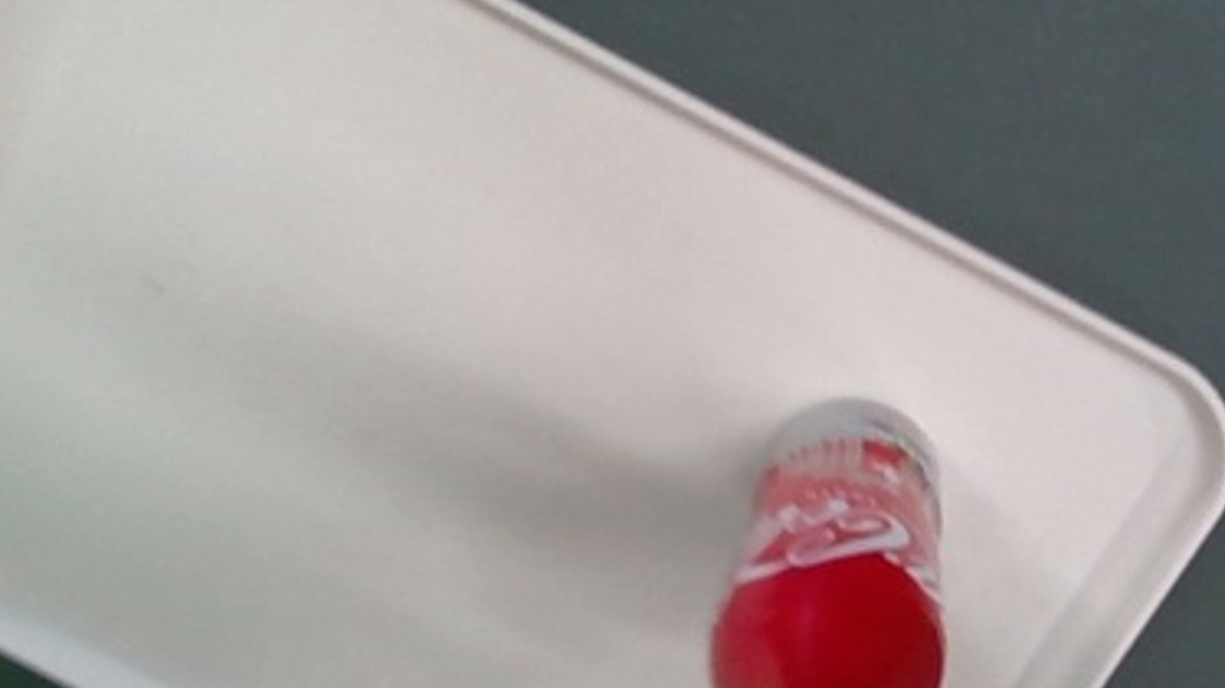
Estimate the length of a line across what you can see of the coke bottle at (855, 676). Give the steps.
Actual size ≈ 4.5 cm
Edges: (715, 676), (941, 676)
Size in pixels = 941 − 715 = 226 px
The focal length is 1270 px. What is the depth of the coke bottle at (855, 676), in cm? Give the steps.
Depth = focal length × actual size / size in pixels = 1270 × 4.5 / 226 = 25.3 cm
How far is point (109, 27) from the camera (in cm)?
35.3
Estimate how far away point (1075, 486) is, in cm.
36.2
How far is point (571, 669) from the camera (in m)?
0.392
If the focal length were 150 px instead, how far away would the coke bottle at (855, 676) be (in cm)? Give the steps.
Depth = focal length × actual size / size in pixels = 150 × 4.5 / 226 = 3.0 cm
